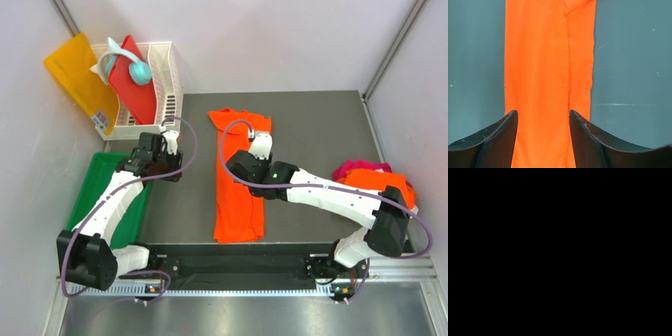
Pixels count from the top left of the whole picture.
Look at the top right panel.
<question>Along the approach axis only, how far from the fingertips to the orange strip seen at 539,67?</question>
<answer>16.3 centimeters</answer>
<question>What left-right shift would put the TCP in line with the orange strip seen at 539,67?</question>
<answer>Left 1.1 centimeters</answer>
